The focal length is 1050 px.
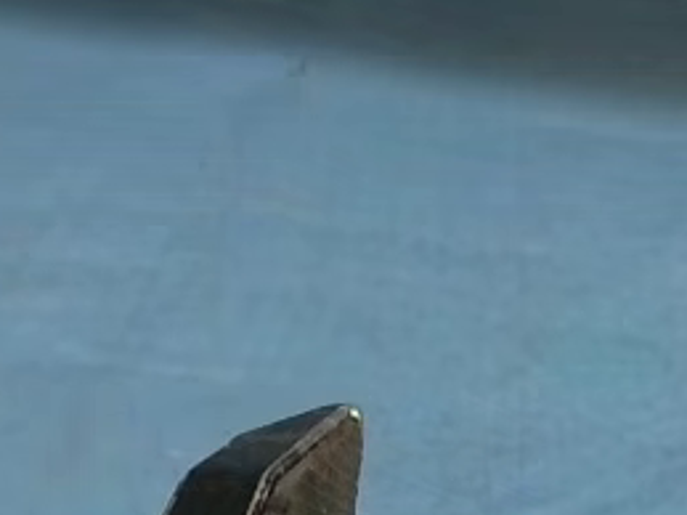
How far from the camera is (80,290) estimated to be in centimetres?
30.1

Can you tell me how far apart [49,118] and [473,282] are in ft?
0.527

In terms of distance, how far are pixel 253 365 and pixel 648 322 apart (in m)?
0.115

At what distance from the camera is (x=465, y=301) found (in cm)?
30.6

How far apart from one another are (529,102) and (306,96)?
0.283ft

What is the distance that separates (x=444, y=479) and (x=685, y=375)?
0.268ft

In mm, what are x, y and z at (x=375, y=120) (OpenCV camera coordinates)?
(13, -49, 393)

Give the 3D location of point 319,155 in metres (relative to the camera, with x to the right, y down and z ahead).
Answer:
(-0.007, -0.034, 0.370)

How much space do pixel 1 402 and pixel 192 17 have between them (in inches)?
9.09

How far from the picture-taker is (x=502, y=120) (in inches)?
15.74

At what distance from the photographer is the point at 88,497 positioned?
0.240m

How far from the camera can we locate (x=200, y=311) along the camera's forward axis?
296 millimetres

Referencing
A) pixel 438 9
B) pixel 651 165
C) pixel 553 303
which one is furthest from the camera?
pixel 438 9

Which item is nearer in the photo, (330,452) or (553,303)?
(330,452)

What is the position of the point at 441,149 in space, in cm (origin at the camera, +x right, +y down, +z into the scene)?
(3.6, -3.8, 37.8)

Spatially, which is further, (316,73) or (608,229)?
(316,73)

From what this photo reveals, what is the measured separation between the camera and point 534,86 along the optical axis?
42.9 centimetres

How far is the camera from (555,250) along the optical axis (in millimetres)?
331

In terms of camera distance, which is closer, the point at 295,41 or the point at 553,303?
the point at 553,303

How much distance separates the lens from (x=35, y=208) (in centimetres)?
33.5

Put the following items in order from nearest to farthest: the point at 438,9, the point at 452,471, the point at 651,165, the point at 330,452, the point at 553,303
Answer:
the point at 330,452 → the point at 452,471 → the point at 553,303 → the point at 651,165 → the point at 438,9

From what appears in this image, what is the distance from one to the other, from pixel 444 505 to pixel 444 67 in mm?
236

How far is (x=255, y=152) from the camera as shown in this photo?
1.204 feet
